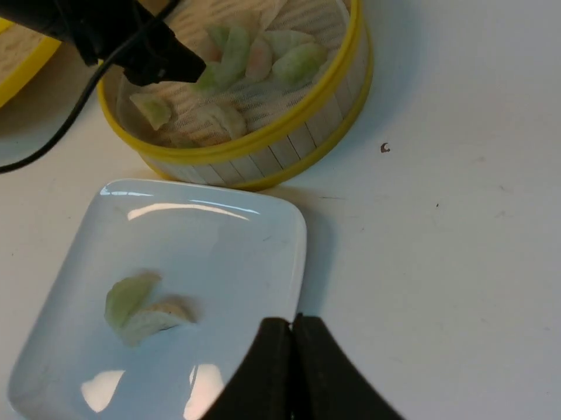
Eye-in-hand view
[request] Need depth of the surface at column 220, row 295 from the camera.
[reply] Somewhere near 17.4 inches.
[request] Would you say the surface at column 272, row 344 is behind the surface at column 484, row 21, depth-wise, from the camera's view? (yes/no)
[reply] no
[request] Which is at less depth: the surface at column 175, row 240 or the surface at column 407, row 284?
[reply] The surface at column 407, row 284 is in front.
